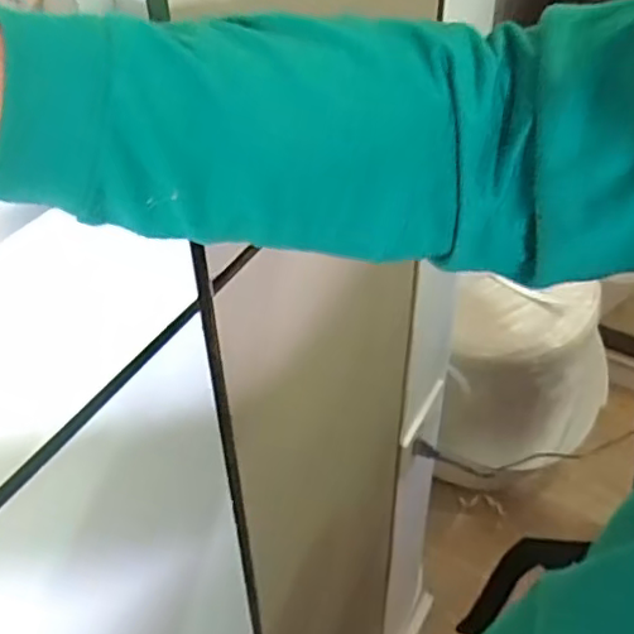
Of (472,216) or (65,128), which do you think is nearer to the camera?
(65,128)

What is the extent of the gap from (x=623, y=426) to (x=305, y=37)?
168.3 cm

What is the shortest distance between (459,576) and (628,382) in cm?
56.8

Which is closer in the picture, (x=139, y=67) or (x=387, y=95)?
(x=139, y=67)

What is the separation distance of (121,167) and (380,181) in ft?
0.322

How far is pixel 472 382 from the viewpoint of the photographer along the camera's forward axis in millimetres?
1344

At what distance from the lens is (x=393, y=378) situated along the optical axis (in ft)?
2.492

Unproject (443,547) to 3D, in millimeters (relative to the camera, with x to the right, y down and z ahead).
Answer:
(243, 445, 1497)

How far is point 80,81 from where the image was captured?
0.215 m

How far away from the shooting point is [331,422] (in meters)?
0.758

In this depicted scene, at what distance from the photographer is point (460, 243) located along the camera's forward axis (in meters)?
0.322

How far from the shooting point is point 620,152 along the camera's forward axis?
26.4 cm

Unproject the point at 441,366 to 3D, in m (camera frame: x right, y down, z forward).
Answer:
(0.160, 0.062, 0.969)

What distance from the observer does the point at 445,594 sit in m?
1.439

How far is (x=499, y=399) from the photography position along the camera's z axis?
4.577 ft

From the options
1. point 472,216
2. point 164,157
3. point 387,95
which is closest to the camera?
point 164,157

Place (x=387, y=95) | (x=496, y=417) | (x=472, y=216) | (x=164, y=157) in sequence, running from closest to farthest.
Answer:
(x=164, y=157)
(x=387, y=95)
(x=472, y=216)
(x=496, y=417)

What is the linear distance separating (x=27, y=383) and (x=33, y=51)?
0.145 m

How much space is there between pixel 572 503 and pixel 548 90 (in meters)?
1.483

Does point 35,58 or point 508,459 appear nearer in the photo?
point 35,58

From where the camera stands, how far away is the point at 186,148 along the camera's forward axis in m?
0.239

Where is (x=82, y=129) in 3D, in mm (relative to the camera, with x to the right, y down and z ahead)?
(-75, -60, 221)

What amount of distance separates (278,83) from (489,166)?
9.8cm
